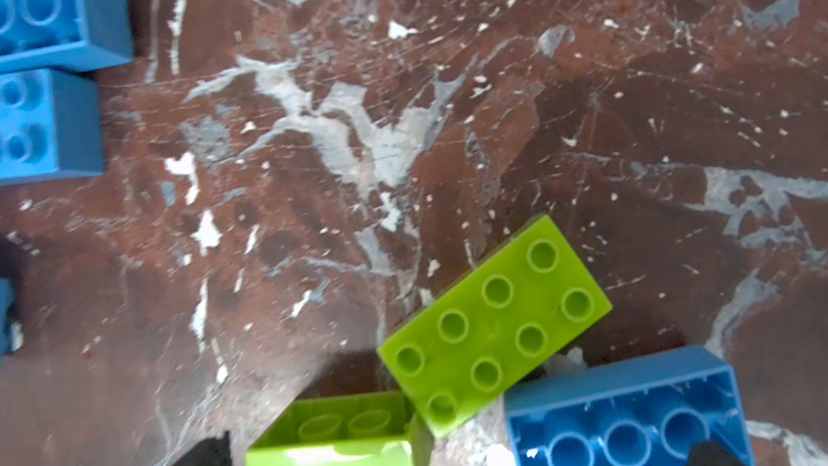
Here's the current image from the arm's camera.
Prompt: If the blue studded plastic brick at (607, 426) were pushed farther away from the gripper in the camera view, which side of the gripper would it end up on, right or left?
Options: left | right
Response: right

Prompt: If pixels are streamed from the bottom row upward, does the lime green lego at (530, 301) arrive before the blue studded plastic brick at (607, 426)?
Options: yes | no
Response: no

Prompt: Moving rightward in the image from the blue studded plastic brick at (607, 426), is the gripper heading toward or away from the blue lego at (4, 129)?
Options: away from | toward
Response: away from

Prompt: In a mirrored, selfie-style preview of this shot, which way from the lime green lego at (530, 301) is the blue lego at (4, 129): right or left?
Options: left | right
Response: right

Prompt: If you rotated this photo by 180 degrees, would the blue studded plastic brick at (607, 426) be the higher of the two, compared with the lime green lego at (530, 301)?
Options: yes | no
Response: yes

